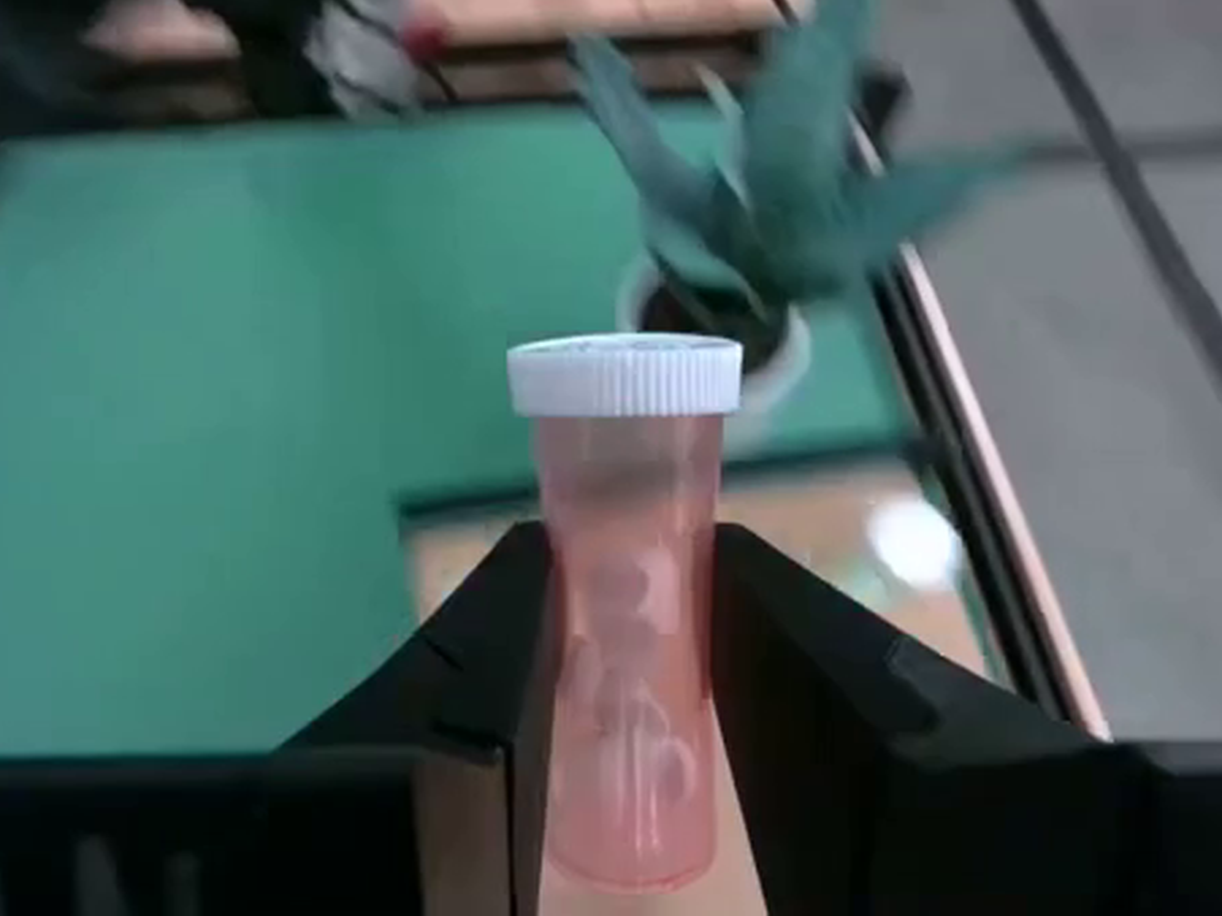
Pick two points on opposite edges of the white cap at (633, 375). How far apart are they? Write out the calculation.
Actual span ≈ 2.5 cm
Endpoints: (507, 377), (740, 374)
Span in the image = √((740 - 507)² + (377 - 374)²) = 233 px
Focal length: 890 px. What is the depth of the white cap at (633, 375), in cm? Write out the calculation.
Distance from the camera = focal length · actual span / span in the image = 890 · 2.5 / 233 = 9.5 cm
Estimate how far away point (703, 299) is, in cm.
40.3
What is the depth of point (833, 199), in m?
0.38
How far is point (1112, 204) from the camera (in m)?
1.76
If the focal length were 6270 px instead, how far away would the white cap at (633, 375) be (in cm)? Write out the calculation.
Distance from the camera = focal length · actual span / span in the image = 6270 · 2.5 / 233 = 67.3 cm
